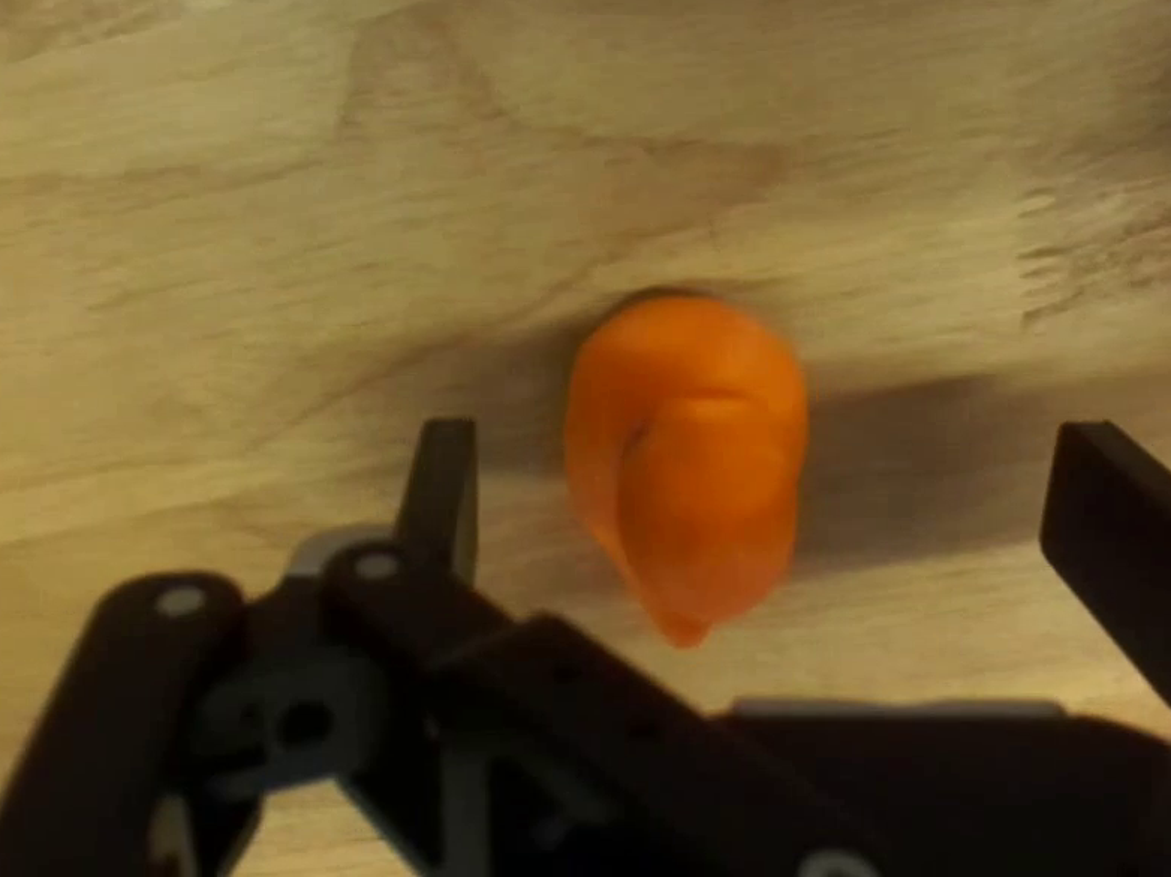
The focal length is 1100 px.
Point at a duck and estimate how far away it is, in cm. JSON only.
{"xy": [694, 464], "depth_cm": 14.1}
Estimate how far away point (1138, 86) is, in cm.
15.4
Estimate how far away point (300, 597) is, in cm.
11.6
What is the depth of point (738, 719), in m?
0.096
